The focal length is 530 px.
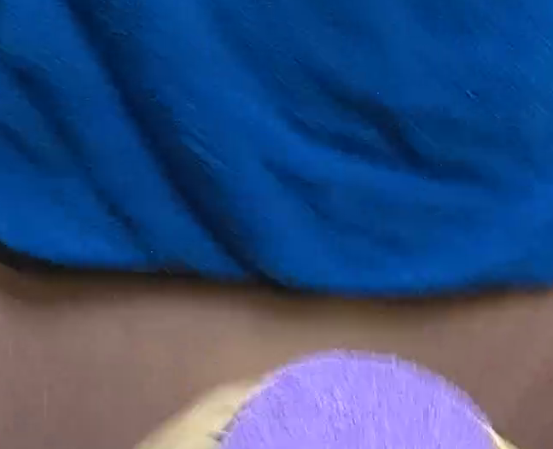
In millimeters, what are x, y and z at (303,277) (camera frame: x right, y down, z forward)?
(11, 22, 220)

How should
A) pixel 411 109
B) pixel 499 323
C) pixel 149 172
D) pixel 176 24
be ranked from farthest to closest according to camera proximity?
pixel 499 323, pixel 411 109, pixel 149 172, pixel 176 24

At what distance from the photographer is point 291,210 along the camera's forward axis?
200mm

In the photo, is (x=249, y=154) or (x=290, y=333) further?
(x=290, y=333)

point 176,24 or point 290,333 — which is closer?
point 176,24

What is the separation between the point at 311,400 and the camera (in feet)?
0.38

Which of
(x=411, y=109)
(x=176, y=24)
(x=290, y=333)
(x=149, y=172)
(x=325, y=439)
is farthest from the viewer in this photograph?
(x=290, y=333)

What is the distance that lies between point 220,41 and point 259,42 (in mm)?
13

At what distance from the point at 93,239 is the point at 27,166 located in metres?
0.04

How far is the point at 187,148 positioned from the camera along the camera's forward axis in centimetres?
17.0

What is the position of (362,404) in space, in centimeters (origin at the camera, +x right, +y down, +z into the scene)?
(2.0, 4.1, 11.4)

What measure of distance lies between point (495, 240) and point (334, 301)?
0.09 metres

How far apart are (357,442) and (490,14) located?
0.17 m

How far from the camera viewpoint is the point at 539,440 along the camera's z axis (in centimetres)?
37.5

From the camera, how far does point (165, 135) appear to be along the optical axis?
16.5 centimetres

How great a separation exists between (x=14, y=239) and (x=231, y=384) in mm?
135

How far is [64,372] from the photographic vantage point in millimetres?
209

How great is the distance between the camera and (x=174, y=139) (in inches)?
6.59

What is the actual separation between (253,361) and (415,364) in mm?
115

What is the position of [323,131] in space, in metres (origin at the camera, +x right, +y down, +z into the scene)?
(0.016, -0.034, 0.188)

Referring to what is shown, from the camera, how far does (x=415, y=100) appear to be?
0.19 m

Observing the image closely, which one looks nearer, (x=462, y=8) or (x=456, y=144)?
(x=462, y=8)

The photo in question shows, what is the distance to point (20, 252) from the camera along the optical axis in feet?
0.55
